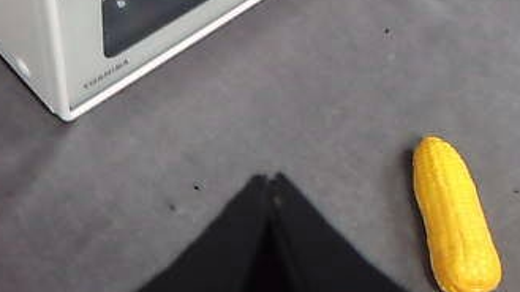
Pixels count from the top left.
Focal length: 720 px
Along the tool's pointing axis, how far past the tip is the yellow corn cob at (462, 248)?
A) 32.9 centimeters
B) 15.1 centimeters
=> A) 32.9 centimeters
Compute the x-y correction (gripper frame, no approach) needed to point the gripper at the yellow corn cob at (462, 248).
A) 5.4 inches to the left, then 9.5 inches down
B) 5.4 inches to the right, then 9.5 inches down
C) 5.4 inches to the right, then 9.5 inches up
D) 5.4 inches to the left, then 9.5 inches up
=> B) 5.4 inches to the right, then 9.5 inches down
